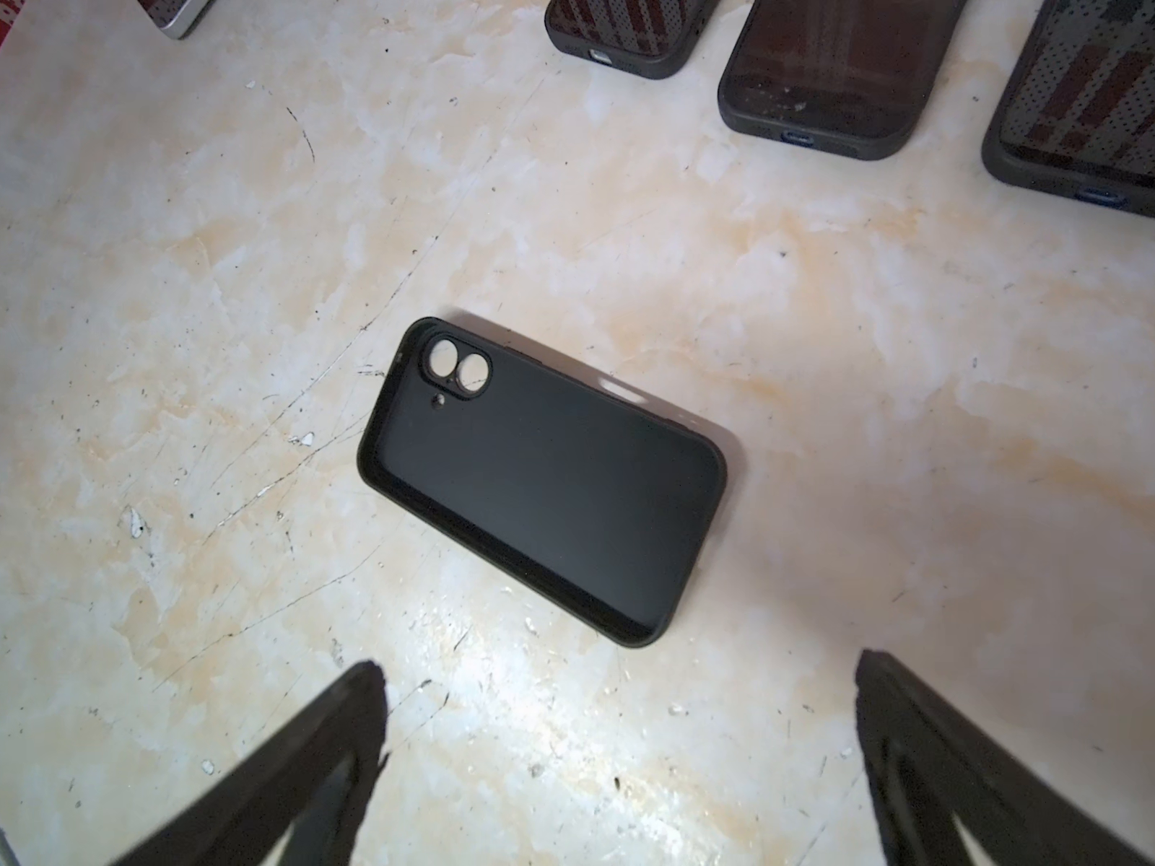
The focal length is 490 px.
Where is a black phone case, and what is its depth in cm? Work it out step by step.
Position in the image: (575, 488)
Endpoints: (497, 566), (580, 383)
Size in the image = √((580 - 497)² + (566 - 383)²) = 201 px
True size ≈ 7.5 cm
Distance = focal length × true size / size in the image = 490 × 7.5 / 201 = 18.3 cm
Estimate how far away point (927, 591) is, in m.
0.150
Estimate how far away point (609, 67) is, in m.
0.219
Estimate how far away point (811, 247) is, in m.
0.179
